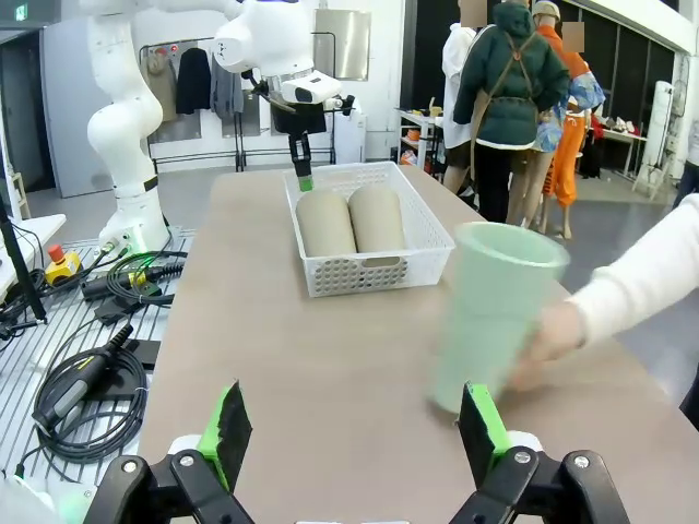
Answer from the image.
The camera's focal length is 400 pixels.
Q: Is the spot at pixel (482, 198) nearer the camera than the spot at pixel (441, 18), or is it the reverse?
A: spot at pixel (482, 198)
Q: what depth is the spot at pixel (330, 96) at
(in millimeters) Just the number.
A: 561
Q: Next, the distance between the spot at pixel (452, 383) and the spot at pixel (394, 478). (in millimeters) Just the number.
A: 102
Q: Estimate the distance from the camera to the spot at pixel (578, 277). (in millimeters) Just the number.
A: 2226
Q: Is the spot at pixel (394, 478) or the spot at pixel (13, 313) the nearer one?
A: spot at pixel (394, 478)
Q: How far do you reckon the spot at pixel (13, 313) is from the spot at pixel (578, 277)? (in millimeters) Just the number.
A: 2695
Q: Work out how far the spot at pixel (452, 383) is from the camera's viewpoint. (in millimeters) Just the number.
A: 349
